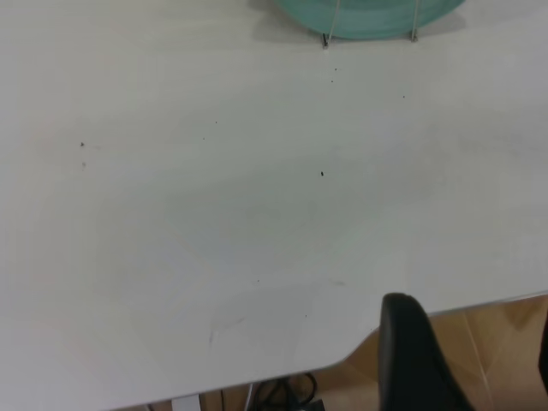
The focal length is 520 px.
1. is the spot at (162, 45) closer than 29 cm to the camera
No.
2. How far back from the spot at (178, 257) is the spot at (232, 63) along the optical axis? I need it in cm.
6.6
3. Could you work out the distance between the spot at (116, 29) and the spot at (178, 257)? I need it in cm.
24.5
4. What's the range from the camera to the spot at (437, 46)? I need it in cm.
50.1
